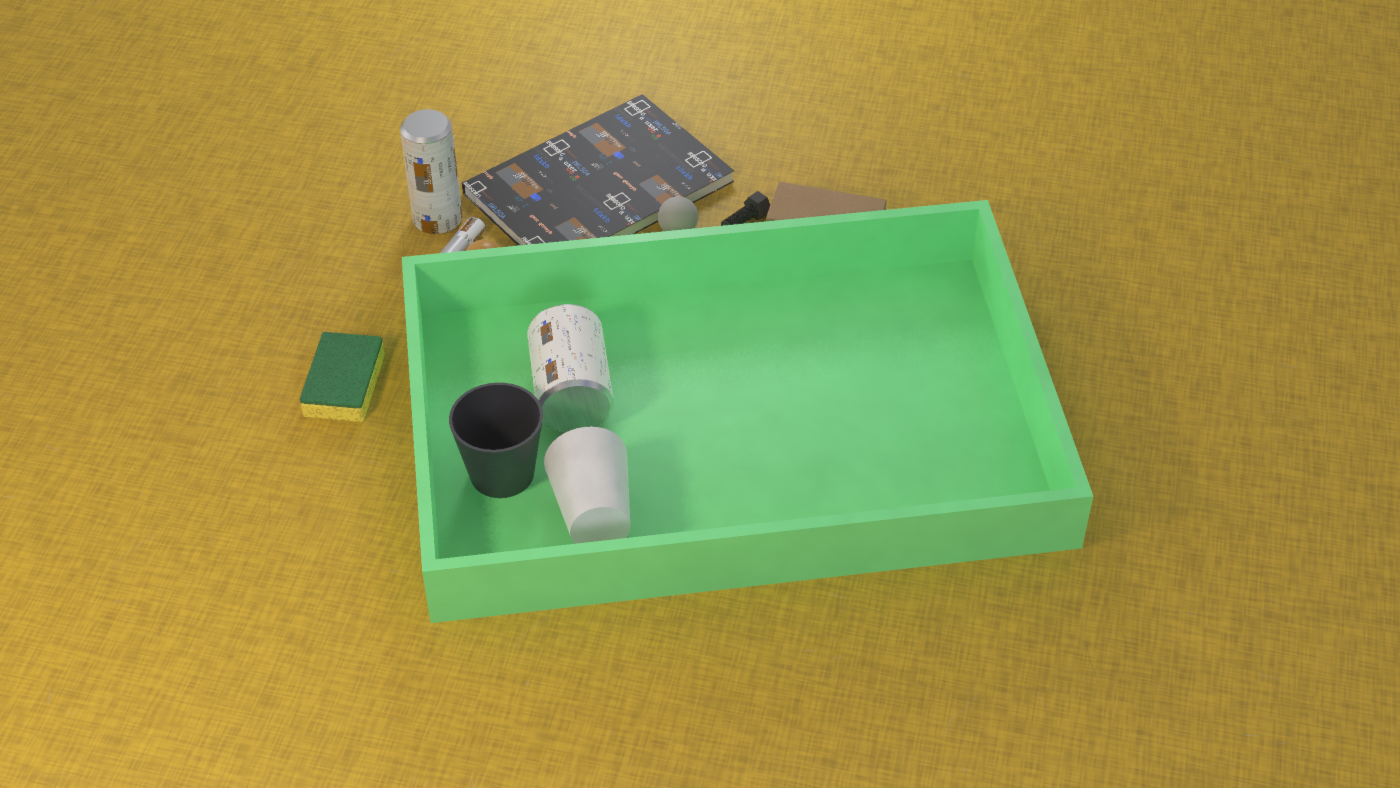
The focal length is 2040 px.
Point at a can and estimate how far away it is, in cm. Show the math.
Location: (570, 367)
Opposite edges: (559, 305), (578, 427)
Apparent span = sqrt((578 - 559)^2 + (427 - 305)^2) = 123 px
True span ≈ 12.3 cm
Depth = focal length * true span / apparent span = 2040 * 12.3 / 123 = 204.0 cm
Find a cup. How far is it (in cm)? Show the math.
Location: (496, 429)
Opposite edges: (496, 382), (496, 497)
Apparent span = 497 - 382 = 115 px
True span ≈ 10.8 cm
Depth = focal length * true span / apparent span = 2040 * 10.8 / 115 = 191.6 cm
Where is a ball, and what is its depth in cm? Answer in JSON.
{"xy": [677, 214], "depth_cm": 213.9}
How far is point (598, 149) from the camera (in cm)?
224.2
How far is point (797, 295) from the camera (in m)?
2.107
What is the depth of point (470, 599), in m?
1.811
